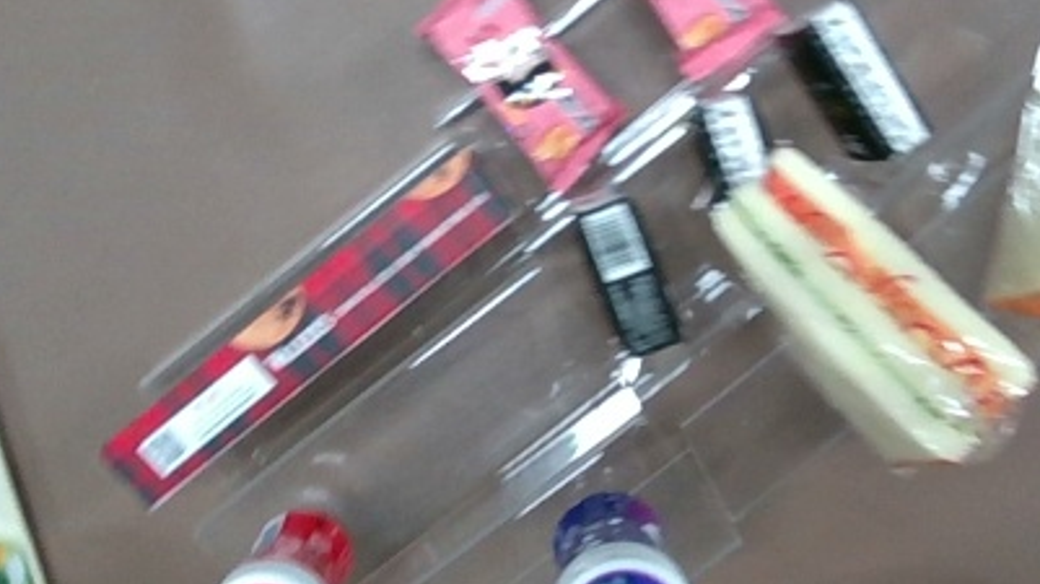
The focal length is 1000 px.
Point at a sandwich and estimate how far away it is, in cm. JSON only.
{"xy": [893, 346], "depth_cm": 37.4}
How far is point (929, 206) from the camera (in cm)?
59.1
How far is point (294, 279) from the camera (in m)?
0.59
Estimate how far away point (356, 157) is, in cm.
59.0
